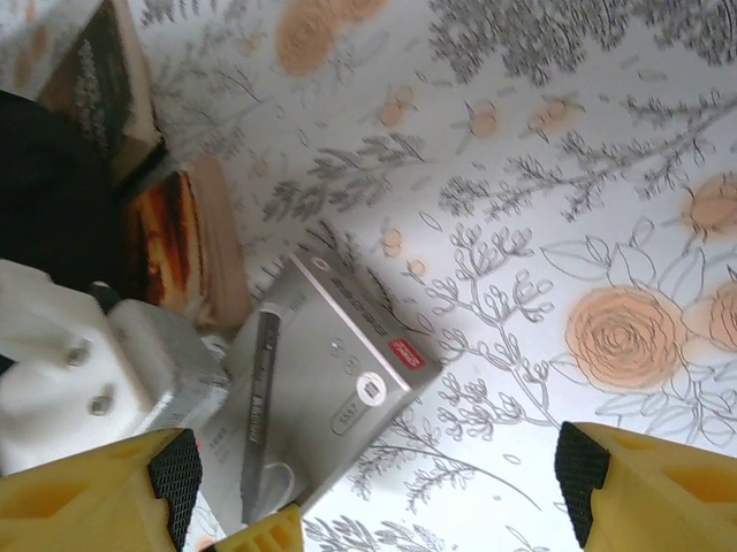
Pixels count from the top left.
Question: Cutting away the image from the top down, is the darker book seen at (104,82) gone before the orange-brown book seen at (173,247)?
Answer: yes

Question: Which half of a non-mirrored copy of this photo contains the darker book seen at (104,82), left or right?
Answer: left

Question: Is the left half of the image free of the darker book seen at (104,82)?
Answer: no

